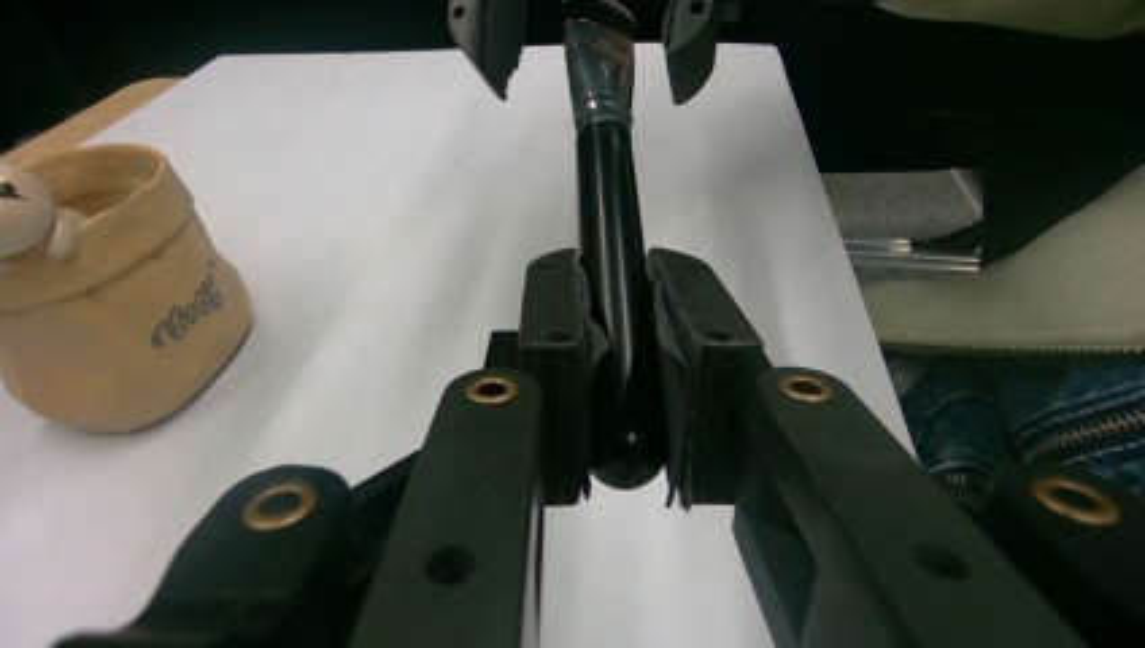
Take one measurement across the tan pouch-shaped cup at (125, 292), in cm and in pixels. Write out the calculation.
Physical size: about 10.7 cm
Edge pixels: (125, 147), (125, 430)
Size in pixels = 430 - 147 = 283 px
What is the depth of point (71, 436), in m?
0.221
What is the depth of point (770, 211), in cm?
30.4
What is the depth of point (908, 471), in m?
0.061
